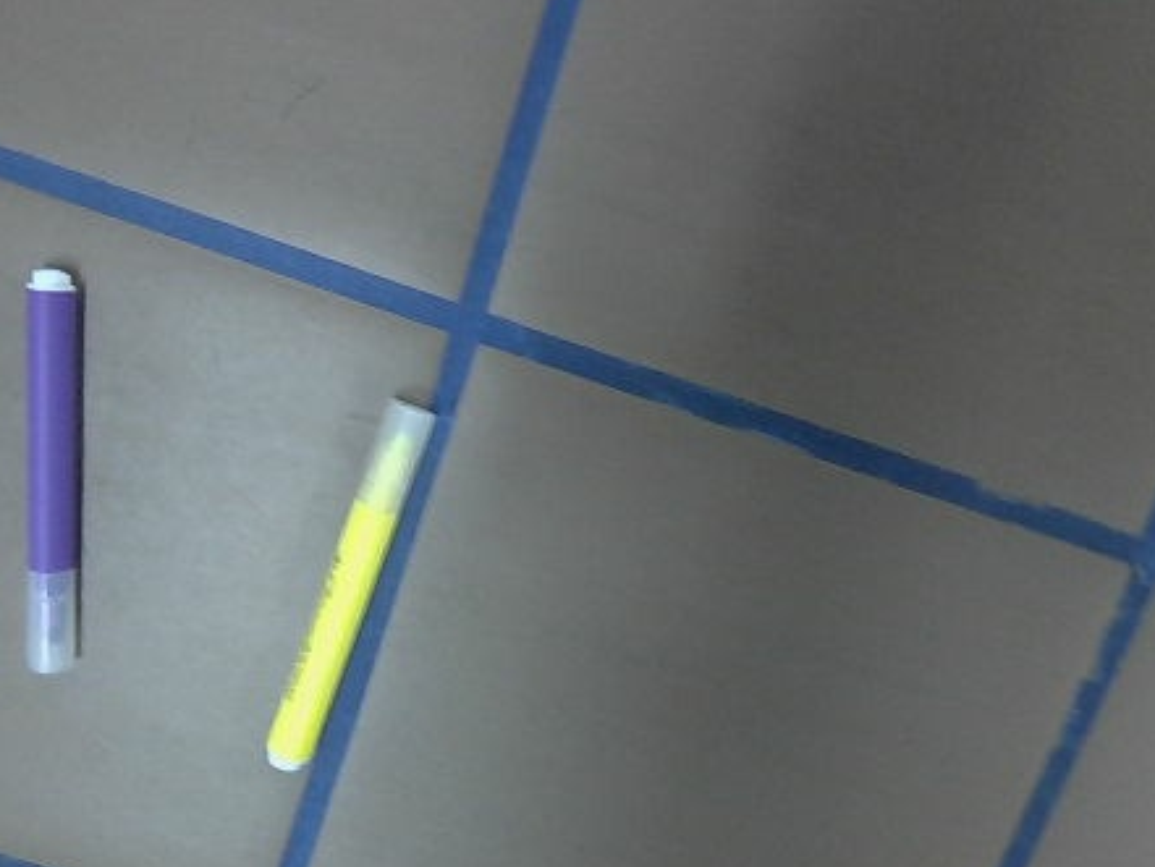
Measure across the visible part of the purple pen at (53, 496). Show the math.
Physical span ≈ 12.6 cm
Opposite edges: (53, 268), (53, 671)
Span in the image = 671 − 268 = 403 px
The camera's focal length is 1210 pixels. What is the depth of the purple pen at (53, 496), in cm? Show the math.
Distance = focal length × physical span ÷ span in the image = 1210 × 12.6 ÷ 403 = 37.8 cm
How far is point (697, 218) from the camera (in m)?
0.351
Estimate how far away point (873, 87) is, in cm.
34.2
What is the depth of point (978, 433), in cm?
36.5
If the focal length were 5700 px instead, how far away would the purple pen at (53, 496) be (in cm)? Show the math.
Distance = focal length × physical span ÷ span in the image = 5700 × 12.6 ÷ 403 = 178.2 cm
